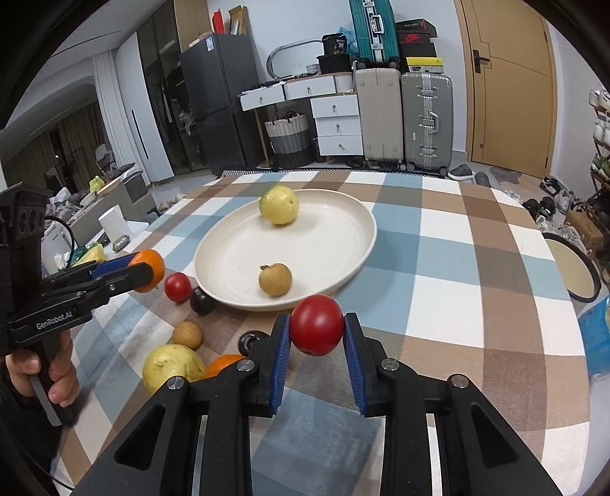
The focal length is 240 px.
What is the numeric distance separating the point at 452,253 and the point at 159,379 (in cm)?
27.5

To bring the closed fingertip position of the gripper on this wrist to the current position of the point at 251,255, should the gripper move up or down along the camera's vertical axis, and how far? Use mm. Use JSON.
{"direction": "up", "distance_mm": 47}

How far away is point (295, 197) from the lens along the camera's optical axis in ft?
0.89

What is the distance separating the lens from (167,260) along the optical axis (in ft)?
0.95

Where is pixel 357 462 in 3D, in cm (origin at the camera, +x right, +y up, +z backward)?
(2.4, -11.5, -9.8)

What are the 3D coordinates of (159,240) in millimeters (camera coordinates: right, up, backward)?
(-274, 41, -342)

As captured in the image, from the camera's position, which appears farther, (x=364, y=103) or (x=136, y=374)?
(x=364, y=103)

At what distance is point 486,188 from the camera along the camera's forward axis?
0.31 m

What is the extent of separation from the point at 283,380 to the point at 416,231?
0.22m

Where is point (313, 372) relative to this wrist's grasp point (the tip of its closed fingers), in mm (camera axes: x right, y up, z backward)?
(-3, -38, -21)

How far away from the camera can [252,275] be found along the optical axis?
23.0 centimetres

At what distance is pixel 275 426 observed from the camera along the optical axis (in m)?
0.12

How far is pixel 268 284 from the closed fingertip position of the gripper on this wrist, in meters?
0.08

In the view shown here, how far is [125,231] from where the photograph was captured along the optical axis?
1.949 ft

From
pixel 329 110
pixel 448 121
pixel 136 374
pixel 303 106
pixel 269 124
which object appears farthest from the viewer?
pixel 303 106

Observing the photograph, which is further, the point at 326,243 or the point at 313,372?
the point at 326,243

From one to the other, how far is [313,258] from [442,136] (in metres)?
1.51

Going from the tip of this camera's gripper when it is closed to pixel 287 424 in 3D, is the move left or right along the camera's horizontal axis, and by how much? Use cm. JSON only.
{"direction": "left", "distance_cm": 2.0}

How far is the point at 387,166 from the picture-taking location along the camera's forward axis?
1530 mm

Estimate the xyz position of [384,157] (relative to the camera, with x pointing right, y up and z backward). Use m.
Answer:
(0.487, 0.765, -1.508)

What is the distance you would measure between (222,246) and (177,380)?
0.738 ft

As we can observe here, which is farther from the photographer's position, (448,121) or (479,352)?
(448,121)

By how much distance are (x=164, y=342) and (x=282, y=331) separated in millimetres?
158

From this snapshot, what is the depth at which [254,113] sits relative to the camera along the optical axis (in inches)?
68.44

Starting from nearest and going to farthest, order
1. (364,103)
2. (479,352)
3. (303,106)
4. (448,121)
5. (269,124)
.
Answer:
(479,352), (448,121), (364,103), (269,124), (303,106)

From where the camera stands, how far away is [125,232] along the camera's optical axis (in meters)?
0.59

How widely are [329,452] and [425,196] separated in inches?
12.86
